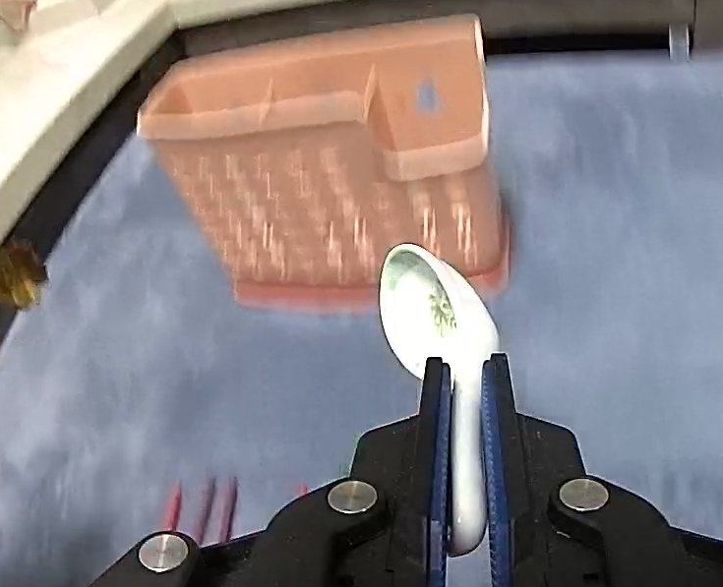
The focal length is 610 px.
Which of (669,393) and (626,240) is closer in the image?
(669,393)

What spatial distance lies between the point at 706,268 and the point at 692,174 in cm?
8.5

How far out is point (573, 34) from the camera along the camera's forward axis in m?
0.65

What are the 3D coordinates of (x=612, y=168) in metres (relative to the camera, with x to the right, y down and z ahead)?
(0.174, -0.086, 0.394)

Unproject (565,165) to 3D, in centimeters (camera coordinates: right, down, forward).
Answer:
(14.3, -9.0, 40.8)

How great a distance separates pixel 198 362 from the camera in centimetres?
39.4

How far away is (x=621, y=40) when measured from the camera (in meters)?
0.64

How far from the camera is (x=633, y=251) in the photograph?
347 millimetres

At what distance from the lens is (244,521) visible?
31.4 centimetres

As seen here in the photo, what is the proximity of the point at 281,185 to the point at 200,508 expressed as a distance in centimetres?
18.6

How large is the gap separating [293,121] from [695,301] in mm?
242

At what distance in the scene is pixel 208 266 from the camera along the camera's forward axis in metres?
0.45

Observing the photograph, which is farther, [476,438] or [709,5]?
[709,5]

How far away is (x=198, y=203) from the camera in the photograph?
34.7 centimetres

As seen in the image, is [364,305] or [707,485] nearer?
[707,485]

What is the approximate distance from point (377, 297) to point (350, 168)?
0.10m

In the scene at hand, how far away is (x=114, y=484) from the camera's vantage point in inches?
13.85
